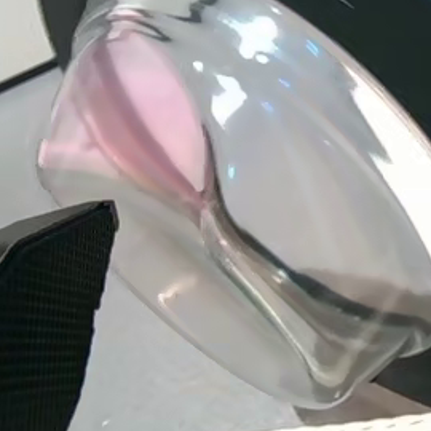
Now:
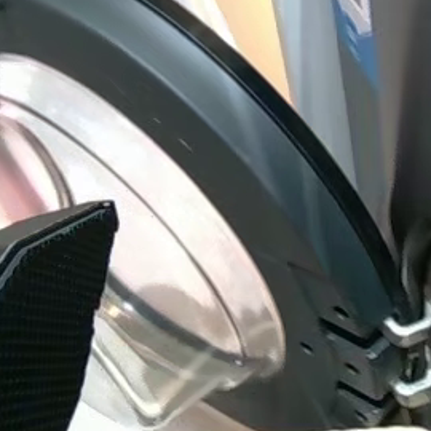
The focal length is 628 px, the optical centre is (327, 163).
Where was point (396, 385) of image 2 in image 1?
out of view
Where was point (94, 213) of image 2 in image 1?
on the gripper
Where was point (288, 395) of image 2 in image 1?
out of view
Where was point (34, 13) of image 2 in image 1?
out of view
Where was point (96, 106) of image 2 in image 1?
out of view
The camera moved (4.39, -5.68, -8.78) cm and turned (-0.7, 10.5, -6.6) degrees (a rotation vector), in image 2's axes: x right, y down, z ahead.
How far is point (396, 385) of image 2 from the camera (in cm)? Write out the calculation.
Match in image 1: out of view, so can't triangulate
Depth ≈ 39.3 cm
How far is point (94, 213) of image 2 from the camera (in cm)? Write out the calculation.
Match in image 1: it moves with the camera, so can't triangulate
Depth ≈ 9.8 cm
